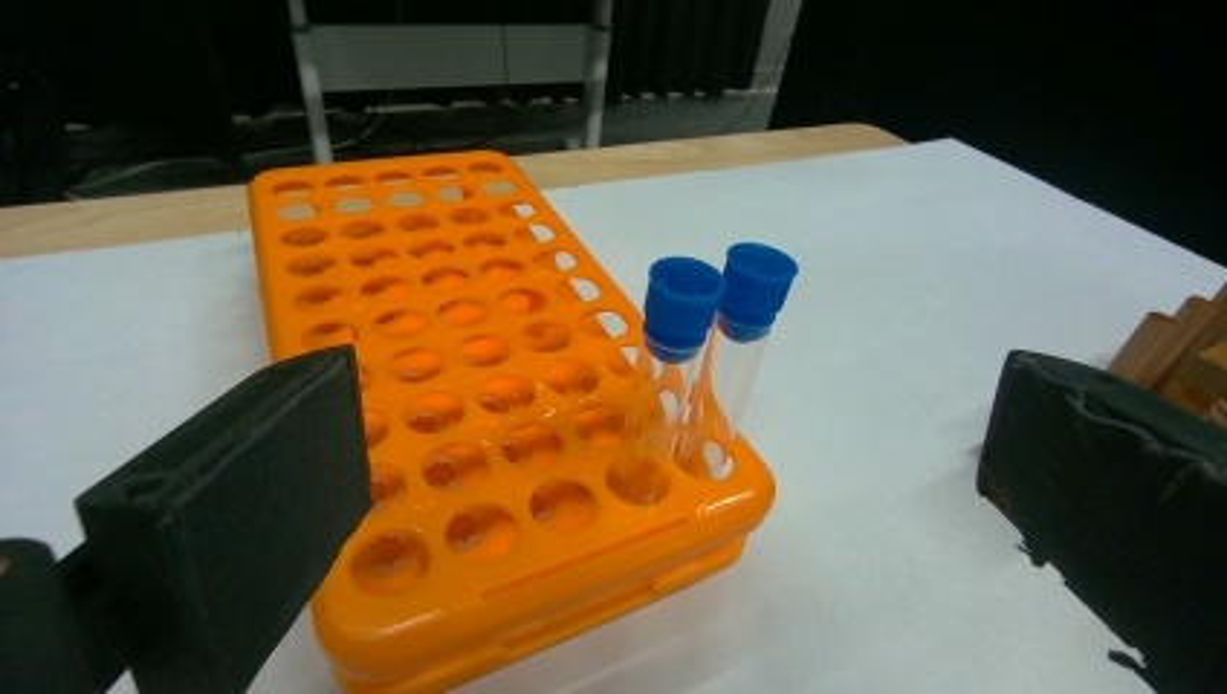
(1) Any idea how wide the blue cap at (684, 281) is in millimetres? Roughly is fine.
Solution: around 15 mm
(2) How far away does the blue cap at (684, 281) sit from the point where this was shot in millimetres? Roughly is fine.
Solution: around 136 mm
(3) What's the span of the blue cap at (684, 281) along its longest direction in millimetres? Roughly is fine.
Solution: around 22 mm
